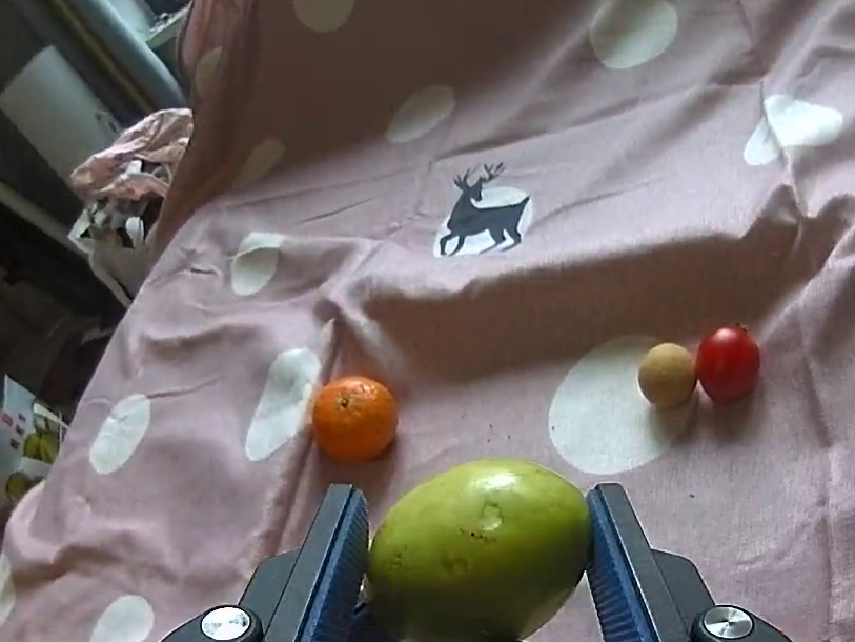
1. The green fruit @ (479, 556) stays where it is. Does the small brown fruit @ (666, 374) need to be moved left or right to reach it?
left
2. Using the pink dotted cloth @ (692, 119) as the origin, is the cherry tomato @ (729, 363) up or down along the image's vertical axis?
down
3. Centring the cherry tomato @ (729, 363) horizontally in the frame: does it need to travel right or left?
left
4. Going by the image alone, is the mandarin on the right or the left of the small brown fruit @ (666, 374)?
left
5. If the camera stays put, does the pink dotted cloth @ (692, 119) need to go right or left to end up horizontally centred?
left
